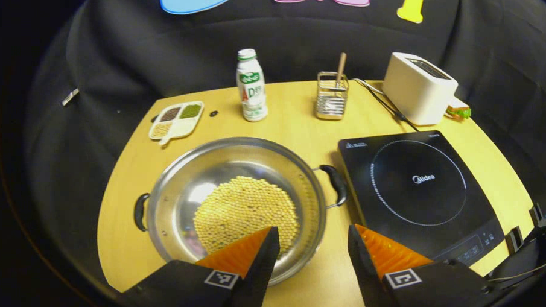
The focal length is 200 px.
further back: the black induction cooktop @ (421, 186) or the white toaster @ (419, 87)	white toaster
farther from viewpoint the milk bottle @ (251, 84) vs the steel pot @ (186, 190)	milk bottle
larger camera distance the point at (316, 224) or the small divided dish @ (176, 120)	small divided dish @ (176, 120)
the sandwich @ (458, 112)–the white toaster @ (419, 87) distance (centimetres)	20.8
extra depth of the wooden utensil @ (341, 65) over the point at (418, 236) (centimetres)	24.5
